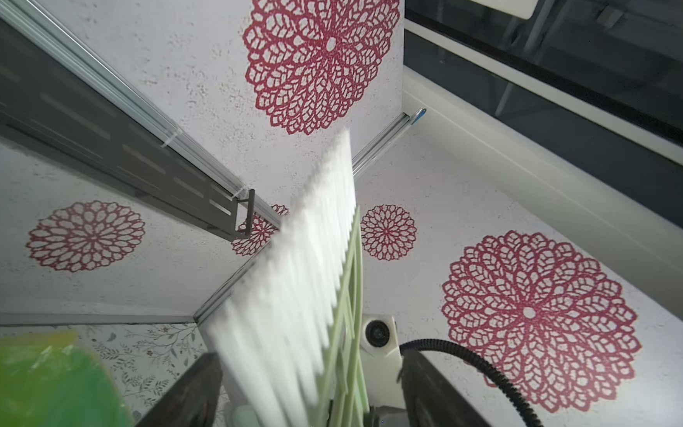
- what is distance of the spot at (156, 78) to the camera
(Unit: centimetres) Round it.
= 35
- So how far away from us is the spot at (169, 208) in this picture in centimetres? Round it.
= 38
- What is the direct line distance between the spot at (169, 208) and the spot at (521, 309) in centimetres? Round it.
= 76
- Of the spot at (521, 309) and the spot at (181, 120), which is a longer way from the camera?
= spot at (521, 309)
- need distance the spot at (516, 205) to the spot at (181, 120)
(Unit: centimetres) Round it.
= 78
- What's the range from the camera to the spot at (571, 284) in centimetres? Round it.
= 65
